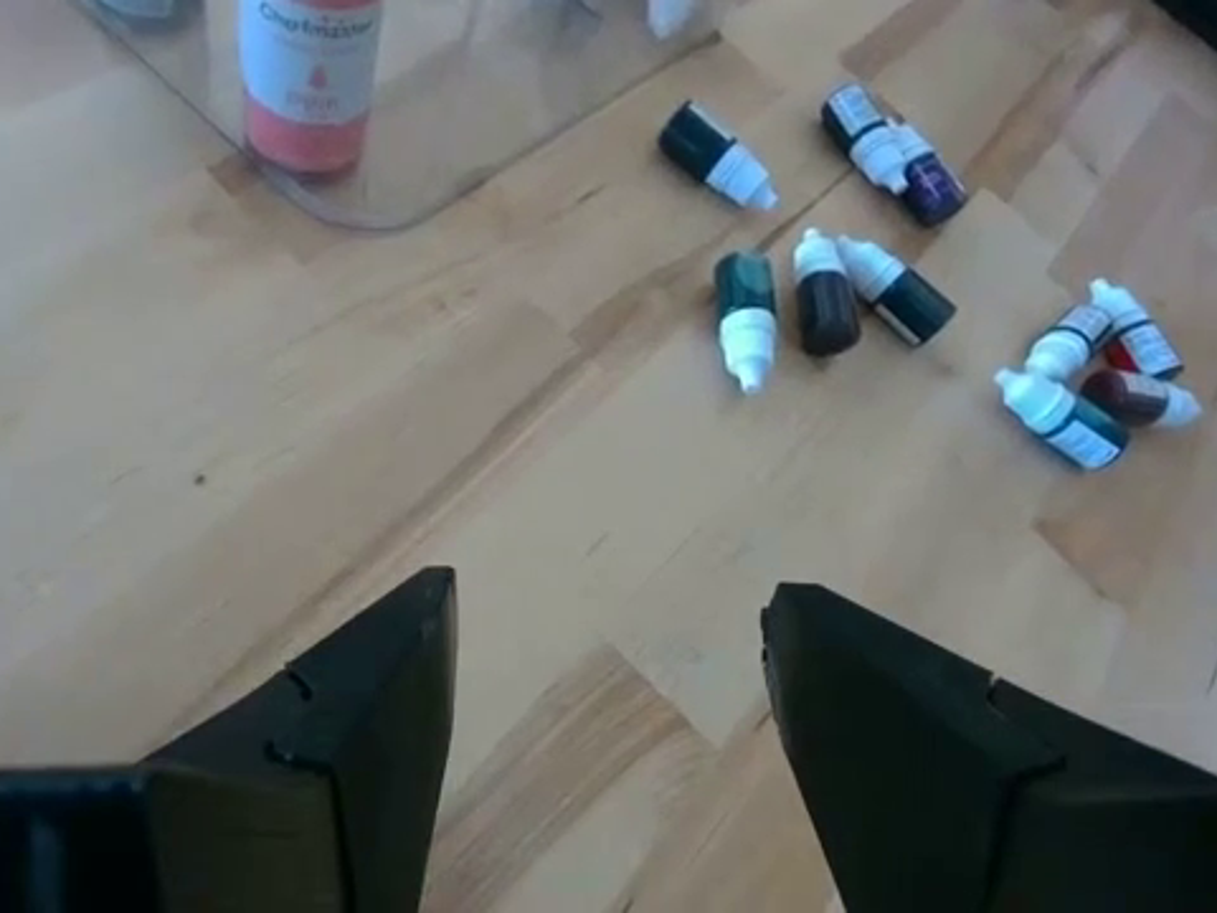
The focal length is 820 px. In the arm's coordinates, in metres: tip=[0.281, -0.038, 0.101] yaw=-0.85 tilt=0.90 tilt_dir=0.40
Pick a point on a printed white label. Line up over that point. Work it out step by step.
Printed white label: pixel (310, 49)
Going straight down, the gripper lands at: (429, 732)
Gap right in the image ≈ -0.054 m
Gap up in the image ≈ 0.157 m
Image right, in the arm's axes = (cos(yaw), sin(yaw)) = (cos(-0.85), sin(-0.85)) = (0.660, -0.751)
Image up, in the arm's axes = (-sin(yaw), cos(yaw)) = (0.751, 0.660)
Move = gap right · image right + gap up · image up = -0.054 · (0.660, -0.751) + 0.157 · (0.751, 0.660) = (0.082, 0.144) m
New position = tip + move = (0.281, -0.038) + (0.082, 0.144) = (0.363, 0.106) m
Distance to move = √(0.082² + 0.144²) = 0.166 m
Lined up before moving (within 0.02 m)? 0.166 ≥ 0.02, so no
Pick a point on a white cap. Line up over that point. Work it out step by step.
White cap: pixel (873, 153)
Going straight down, the gripper lands at: (429, 732)
Gap right in the image ≈ 0.156 m
Gap up in the image ≈ 0.225 m
Image right, in the arm's axes = (cos(yaw), sin(yaw)) = (cos(-0.85), sin(-0.85)) = (0.660, -0.751)
Image up, in the arm's axes = (-sin(yaw), cos(yaw)) = (0.751, 0.660)
Move = gap right · image right + gap up · image up = 0.156 · (0.660, -0.751) + 0.225 · (0.751, 0.660) = (0.272, 0.031) m
New position = tip + move = (0.281, -0.038) + (0.272, 0.031) = (0.553, -0.007) m
Distance to move = √(0.272² + 0.031²) = 0.274 m
Lined up before moving (within 0.02 m)? 0.274 ≥ 0.02, so no
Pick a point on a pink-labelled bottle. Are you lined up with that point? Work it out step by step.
Pink-labelled bottle: pixel (320, 117)
Going straight down, the gripper lands at: (429, 732)
Gap right in the image ≈ -0.049 m
Gap up in the image ≈ 0.156 m
Image right, in the arm's axes = (cos(yaw), sin(yaw)) = (cos(-0.85), sin(-0.85)) = (0.660, -0.751)
Image up, in the arm's axes = (-sin(yaw), cos(yaw)) = (0.751, 0.660)
Move = gap right · image right + gap up · image up = -0.049 · (0.660, -0.751) + 0.156 · (0.751, 0.660) = (0.085, 0.140) m
New position = tip + move = (0.281, -0.038) + (0.085, 0.140) = (0.366, 0.102) m
Distance to move = √(0.085² + 0.140²) = 0.164 m
Lined up (within 0.02 m)? 0.164 ≥ 0.02, so no
